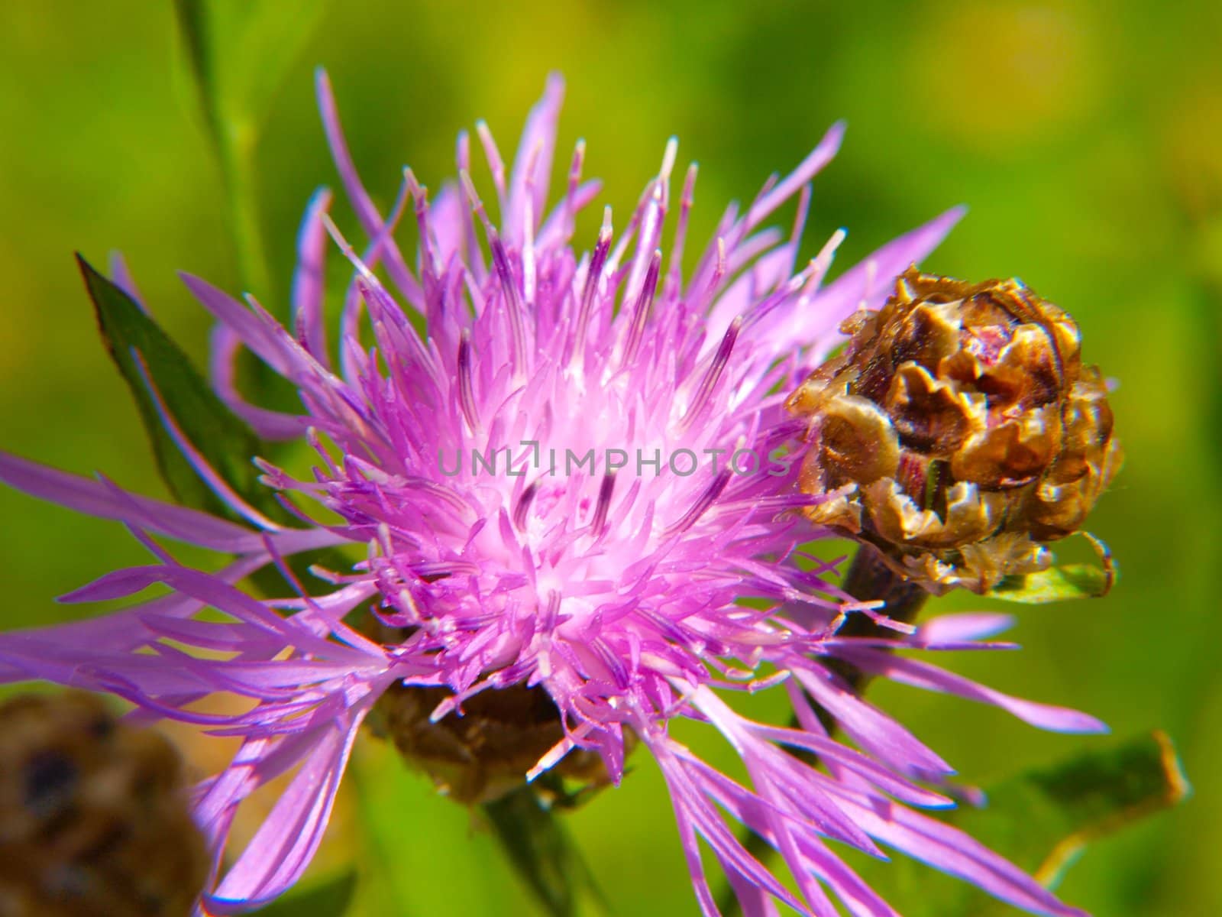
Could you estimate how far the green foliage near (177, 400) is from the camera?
Approx. 3.0 inches
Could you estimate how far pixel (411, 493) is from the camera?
Approx. 2.9 inches
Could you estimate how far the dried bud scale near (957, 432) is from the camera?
Approx. 2.8 inches
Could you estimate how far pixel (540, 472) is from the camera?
Approx. 3.1 inches
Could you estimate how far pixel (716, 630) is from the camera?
Approx. 3.0 inches
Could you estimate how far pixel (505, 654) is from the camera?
Approx. 2.9 inches
